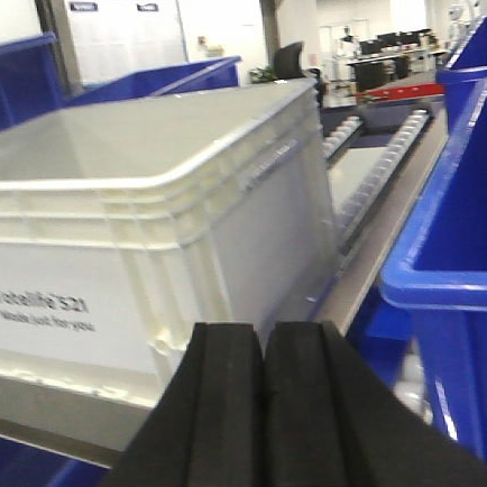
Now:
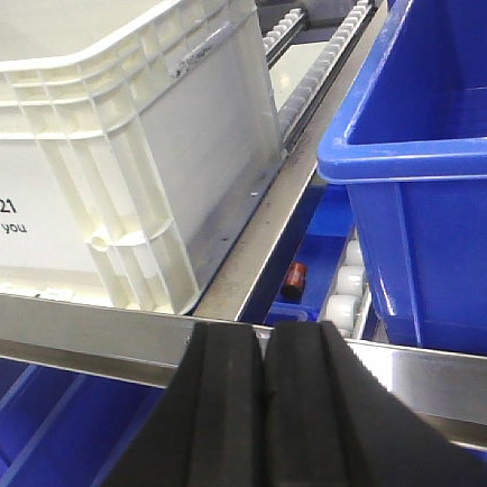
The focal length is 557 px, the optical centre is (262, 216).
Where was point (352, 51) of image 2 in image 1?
[411, 158]
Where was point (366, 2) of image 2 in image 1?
[423, 112]
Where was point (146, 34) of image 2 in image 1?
[223, 156]
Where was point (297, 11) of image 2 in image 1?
[356, 119]
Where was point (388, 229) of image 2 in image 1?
[453, 355]
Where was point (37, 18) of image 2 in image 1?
[119, 128]
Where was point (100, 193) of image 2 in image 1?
[169, 299]
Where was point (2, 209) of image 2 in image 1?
[74, 307]
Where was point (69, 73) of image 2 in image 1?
[154, 192]
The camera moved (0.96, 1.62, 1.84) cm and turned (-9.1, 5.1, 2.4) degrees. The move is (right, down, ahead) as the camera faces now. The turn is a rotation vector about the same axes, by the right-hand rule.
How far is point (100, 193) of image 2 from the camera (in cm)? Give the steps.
Same point in image 1: (169, 299)
Lens distortion: small
Without the rotation = (169, 299) rotated by (9.1, -5.1, -2.4) degrees = (120, 215)
Disparity in y = 215 - 193 = 22 px
Pixels from centre = 215 - 216 = -1 px
Depth = (focal length * move down - pixels from centre * move ahead) / disparity = (557 * 1.62 - (-1) * 1.84) / 22 = (902.34 - (-1.84)) / 22 = 904.18 / 22 = 41.1 cm
